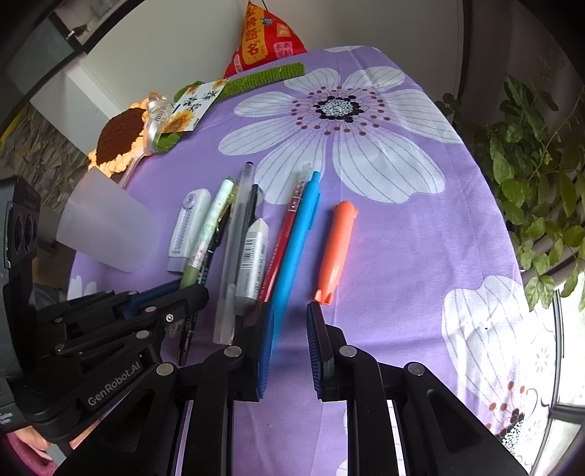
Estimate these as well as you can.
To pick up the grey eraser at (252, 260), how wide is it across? Close to 0.7 in.
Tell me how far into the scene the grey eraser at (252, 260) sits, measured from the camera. It's roughly 5.6 in from the lens.
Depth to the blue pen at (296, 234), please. Around 5.6 in.
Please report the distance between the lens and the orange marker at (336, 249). About 5.2 in from the camera.
